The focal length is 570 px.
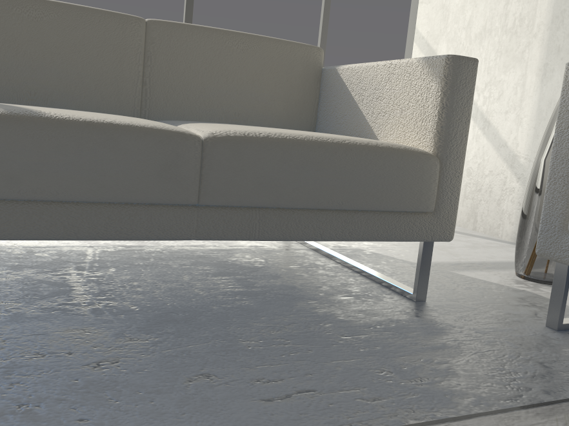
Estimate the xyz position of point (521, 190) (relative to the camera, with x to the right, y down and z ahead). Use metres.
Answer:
(0.98, -0.09, 2.39)

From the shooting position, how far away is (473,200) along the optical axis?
2634mm

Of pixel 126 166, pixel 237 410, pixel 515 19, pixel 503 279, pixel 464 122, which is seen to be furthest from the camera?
pixel 515 19

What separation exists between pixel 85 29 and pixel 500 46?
5.91 ft

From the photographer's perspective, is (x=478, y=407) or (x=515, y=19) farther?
(x=515, y=19)

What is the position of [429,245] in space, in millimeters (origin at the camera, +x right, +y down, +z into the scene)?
(350, 79, 1385)

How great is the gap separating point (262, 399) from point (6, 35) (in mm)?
1145

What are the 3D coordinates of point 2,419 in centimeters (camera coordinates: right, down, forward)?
(-35, 26, 71)

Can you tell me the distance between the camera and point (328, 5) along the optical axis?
390 centimetres

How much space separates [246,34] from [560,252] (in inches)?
41.0

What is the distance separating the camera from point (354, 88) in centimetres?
165

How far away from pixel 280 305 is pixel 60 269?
0.54 meters

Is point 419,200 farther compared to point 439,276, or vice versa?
point 439,276

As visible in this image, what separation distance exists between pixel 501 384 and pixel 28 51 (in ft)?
4.35

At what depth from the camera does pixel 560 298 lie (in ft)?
4.18

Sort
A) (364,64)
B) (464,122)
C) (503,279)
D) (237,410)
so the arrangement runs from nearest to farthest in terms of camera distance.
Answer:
(237,410)
(464,122)
(364,64)
(503,279)

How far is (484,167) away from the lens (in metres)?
2.57

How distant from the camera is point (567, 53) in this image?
7.23 ft

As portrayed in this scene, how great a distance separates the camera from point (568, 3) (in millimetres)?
2202

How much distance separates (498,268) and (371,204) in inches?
32.4

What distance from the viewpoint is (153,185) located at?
104 centimetres

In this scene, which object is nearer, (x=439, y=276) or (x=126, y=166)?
(x=126, y=166)

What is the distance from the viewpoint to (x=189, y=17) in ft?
11.5
